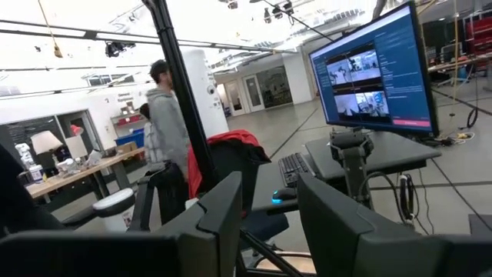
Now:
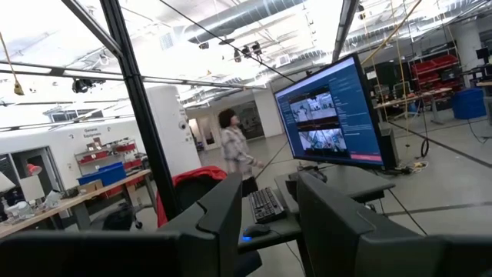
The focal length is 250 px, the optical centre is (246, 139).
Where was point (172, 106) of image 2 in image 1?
[201, 70]
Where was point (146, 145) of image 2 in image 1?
[182, 105]
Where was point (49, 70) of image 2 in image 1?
[83, 33]
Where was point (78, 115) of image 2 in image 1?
[111, 80]
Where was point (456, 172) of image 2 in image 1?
out of view
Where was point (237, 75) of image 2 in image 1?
[266, 38]
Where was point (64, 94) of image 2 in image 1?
[98, 59]
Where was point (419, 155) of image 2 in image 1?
[464, 125]
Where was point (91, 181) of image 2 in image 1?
[126, 143]
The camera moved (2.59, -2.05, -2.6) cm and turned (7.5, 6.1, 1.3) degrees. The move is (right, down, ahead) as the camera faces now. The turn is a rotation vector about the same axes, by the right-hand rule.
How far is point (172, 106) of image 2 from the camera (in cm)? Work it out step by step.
Match in image 1: (201, 70)
Lens distortion: small
Without the rotation = (201, 70) rotated by (-7.5, -6.1, -1.3) degrees = (173, 104)
Parallax in y = 104 - 106 = -2 px, too small to triangulate
Depth by eye ≈ 471.9 cm
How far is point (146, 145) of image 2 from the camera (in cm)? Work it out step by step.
Match in image 1: (182, 105)
Lens distortion: small
Without the rotation = (182, 105) rotated by (-7.5, -6.1, -1.3) degrees = (153, 139)
Parallax in x = 153 - 146 = 7 px, too small to triangulate
Depth by eye ≈ 64.6 cm
